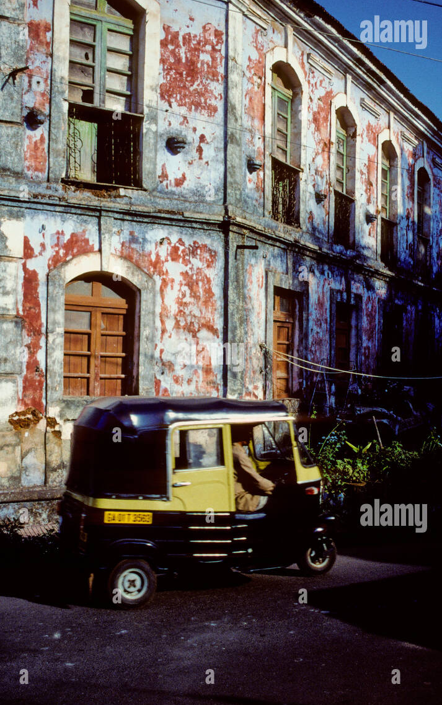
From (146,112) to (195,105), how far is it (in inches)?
35.7

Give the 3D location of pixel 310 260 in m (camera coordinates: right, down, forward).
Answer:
(1.83, -1.86, 14.14)

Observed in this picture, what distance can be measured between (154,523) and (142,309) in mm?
4757

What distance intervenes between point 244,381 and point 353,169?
7.02 meters

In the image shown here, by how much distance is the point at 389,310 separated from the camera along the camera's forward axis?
17995mm

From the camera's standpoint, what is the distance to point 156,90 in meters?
10.9

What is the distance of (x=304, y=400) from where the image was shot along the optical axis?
1368 centimetres

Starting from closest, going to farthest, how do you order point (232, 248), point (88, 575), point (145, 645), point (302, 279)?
point (145, 645) < point (88, 575) < point (232, 248) < point (302, 279)

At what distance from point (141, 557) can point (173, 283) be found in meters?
5.46

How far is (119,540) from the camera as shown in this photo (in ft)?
20.7

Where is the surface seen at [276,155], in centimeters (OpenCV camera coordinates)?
(104, -370, 1314)

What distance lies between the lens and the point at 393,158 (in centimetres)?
1851

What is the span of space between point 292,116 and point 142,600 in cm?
1052

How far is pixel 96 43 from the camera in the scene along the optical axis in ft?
35.0

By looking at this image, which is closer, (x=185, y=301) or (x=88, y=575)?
(x=88, y=575)

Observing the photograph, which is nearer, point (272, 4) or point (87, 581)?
point (87, 581)

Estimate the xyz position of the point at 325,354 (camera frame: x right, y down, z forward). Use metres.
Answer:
(2.21, 0.06, 14.65)

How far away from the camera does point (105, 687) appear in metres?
4.51

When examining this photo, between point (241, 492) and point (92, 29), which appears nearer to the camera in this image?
point (241, 492)

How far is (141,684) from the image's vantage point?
15.0 ft

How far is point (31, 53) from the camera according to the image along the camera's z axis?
9.94 meters

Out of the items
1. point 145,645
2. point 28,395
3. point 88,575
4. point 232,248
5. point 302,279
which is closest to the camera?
point 145,645

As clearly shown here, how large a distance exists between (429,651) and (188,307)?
271 inches
